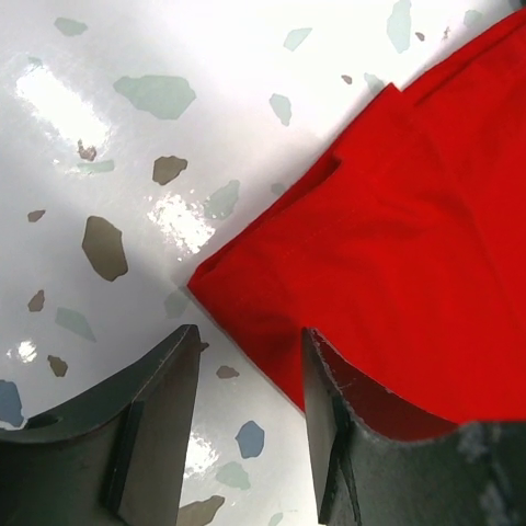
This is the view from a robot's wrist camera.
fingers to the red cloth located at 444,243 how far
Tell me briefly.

Measured from the fingertips, the red cloth located at 444,243 is 10.2 cm away.

